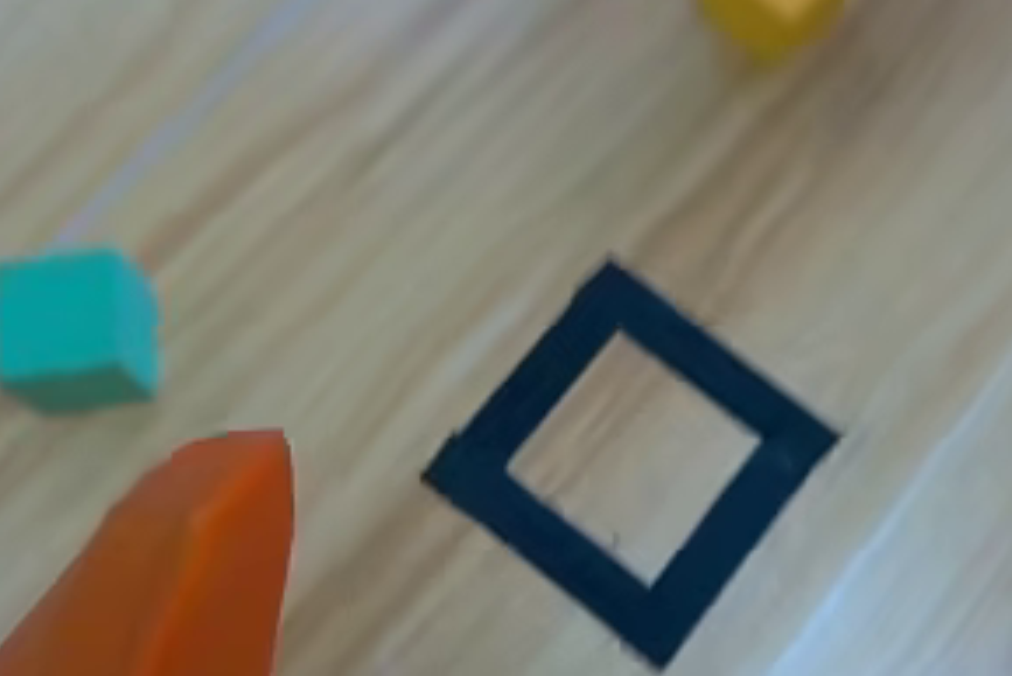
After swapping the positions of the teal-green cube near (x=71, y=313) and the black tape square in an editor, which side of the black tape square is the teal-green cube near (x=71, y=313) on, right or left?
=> Right.
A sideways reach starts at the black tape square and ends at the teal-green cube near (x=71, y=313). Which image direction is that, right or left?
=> Left.
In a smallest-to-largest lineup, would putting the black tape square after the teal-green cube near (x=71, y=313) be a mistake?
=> No.
